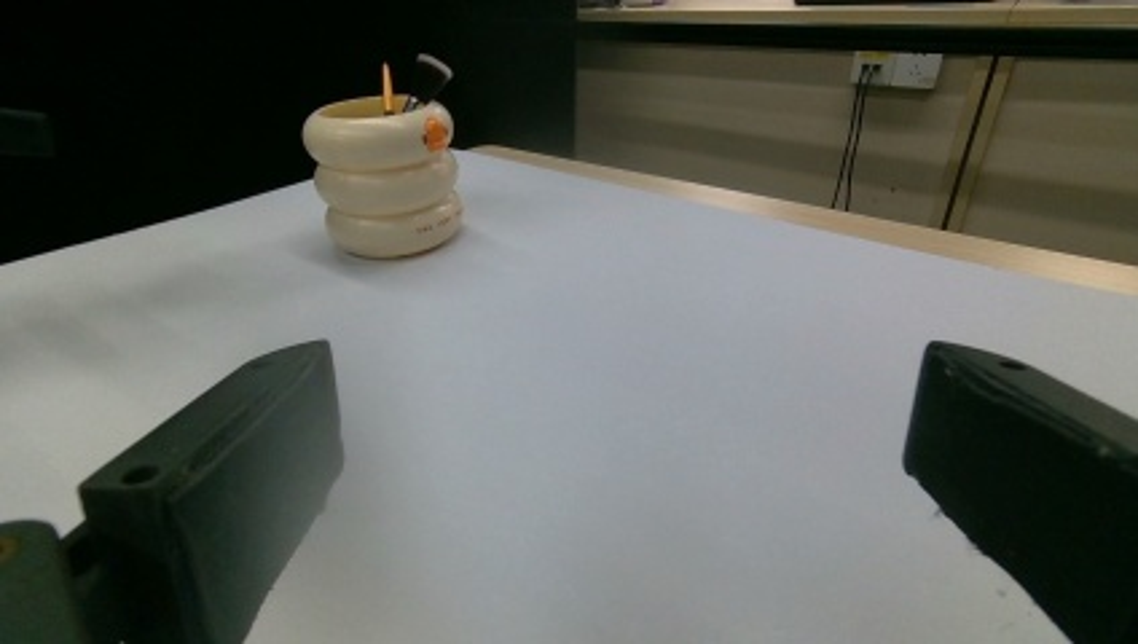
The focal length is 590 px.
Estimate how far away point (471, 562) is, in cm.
20.4
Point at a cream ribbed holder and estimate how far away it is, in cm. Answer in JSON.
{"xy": [385, 178], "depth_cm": 38.8}
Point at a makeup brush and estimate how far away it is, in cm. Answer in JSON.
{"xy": [433, 73], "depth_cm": 41.8}
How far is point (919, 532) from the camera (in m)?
0.204
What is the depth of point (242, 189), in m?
0.887
